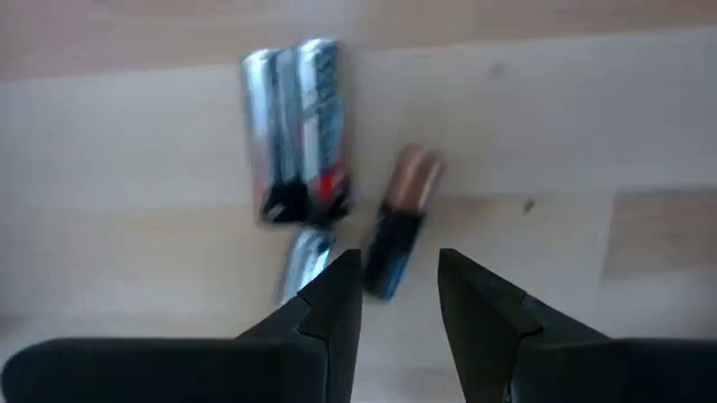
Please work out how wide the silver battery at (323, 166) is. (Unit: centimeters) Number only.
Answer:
1.3
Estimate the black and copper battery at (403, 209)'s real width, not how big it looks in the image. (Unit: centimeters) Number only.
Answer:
1.3
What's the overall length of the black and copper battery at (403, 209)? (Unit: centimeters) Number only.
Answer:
5.0
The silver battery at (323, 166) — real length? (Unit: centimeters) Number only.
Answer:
4.8
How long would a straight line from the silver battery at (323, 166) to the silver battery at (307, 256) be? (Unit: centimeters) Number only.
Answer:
3.2
